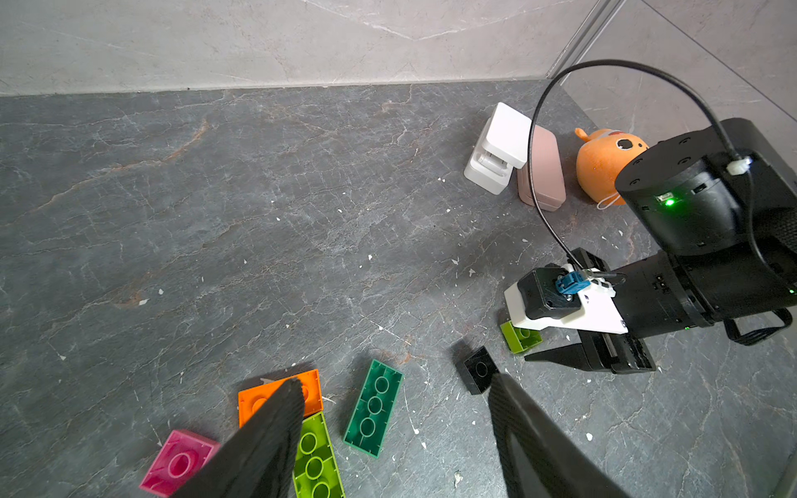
how far left-right is the orange brick at x=314, y=388 relative to the hand Left by 2.9 inches.
Please give the horizontal and the vertical move that line up the jaws with the long lime brick at x=315, y=463. Left by 2.5 inches and down by 6.1 inches.
i need the depth for the orange brick at x=314, y=388 Approx. 9.7 inches.
Along the approach axis only, how far from the fingertips to the long lime brick at x=315, y=463? Approx. 2.2 inches.
